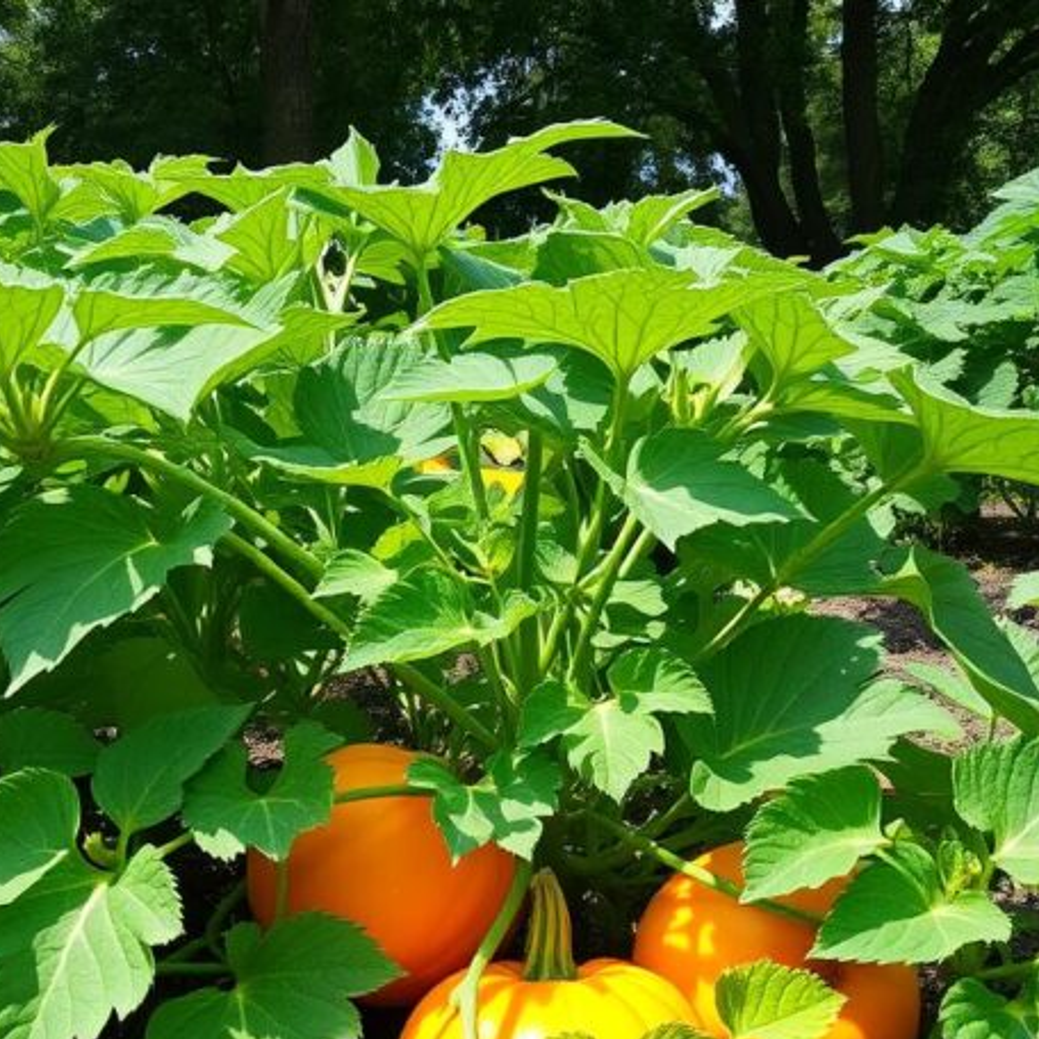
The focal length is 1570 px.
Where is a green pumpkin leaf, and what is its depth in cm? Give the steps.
Position in the image: (602, 311)
Edges: (420, 324), (780, 288)
Apparent size = sqrt((780 - 420)**2 + (324 - 288)**2) = 362 px
True size ~ 22.9 cm
Distance from the camera = focal length * true size / apparent size = 1570 * 22.9 / 362 = 99.3 cm
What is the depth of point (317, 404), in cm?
114.8
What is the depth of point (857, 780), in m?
1.040
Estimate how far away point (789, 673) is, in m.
1.150
